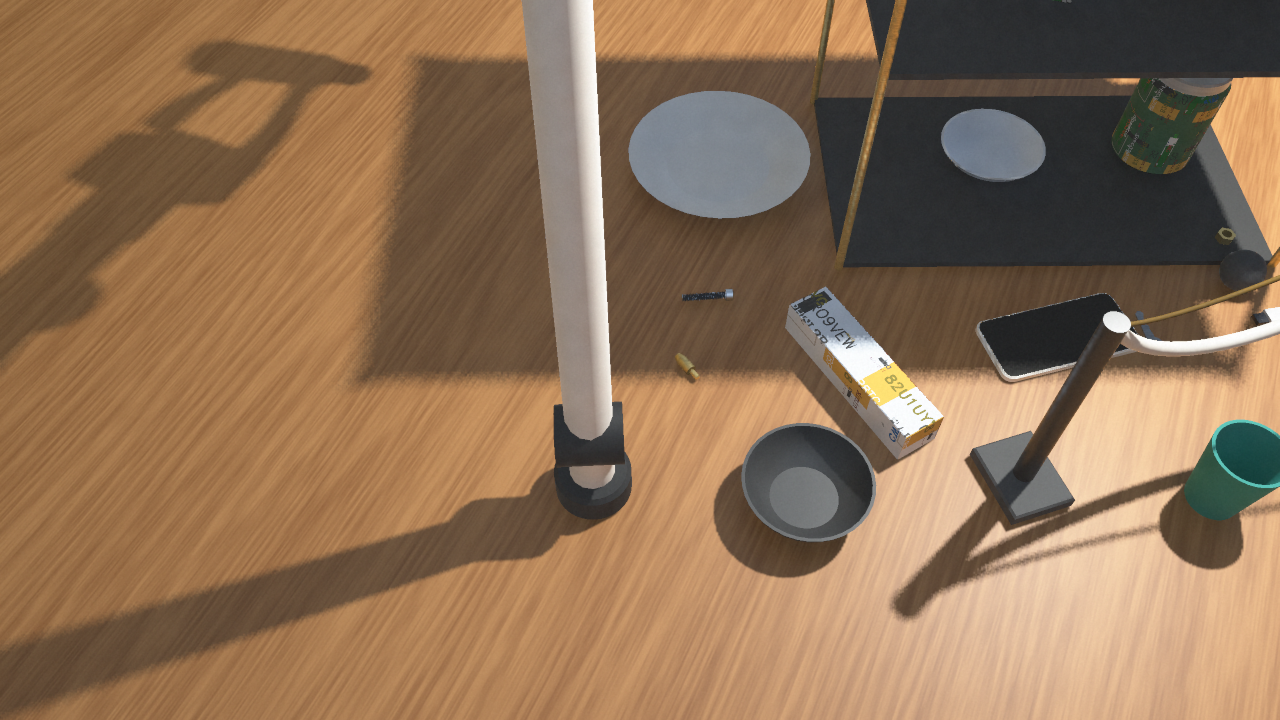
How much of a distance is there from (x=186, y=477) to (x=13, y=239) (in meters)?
0.394

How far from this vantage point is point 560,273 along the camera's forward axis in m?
0.712

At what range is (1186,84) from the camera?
1060 millimetres

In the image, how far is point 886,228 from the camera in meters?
1.115

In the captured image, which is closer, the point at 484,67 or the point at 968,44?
the point at 968,44

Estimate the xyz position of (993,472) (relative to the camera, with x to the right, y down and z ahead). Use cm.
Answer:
(32.0, 10.2, 93.2)

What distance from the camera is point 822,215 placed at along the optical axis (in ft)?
3.723

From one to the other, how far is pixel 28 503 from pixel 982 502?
2.838 feet

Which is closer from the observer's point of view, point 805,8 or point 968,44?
point 968,44

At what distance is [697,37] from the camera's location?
1.313m

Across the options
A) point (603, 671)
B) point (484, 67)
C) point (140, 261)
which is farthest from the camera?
point (484, 67)

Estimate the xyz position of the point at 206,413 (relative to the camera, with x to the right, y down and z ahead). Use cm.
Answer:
(-41.7, 5.1, 99.0)

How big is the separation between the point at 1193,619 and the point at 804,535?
33.1cm

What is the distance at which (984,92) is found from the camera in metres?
1.250

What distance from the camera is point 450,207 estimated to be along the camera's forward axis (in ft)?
3.755

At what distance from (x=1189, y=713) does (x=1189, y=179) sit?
0.614m

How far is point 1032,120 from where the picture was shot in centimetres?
121.2
